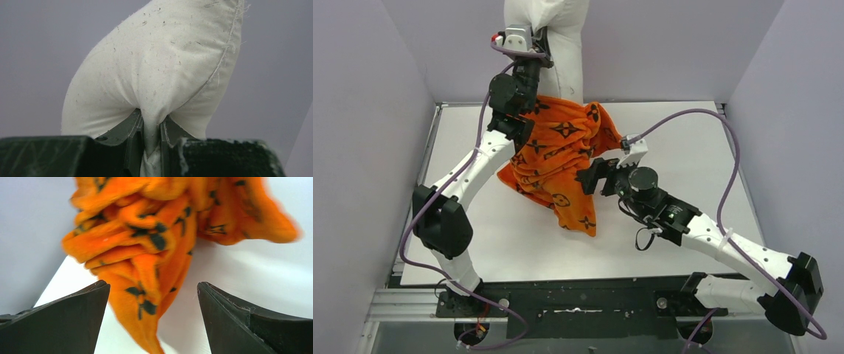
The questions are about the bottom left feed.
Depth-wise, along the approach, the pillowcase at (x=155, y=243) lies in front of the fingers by 38 mm.
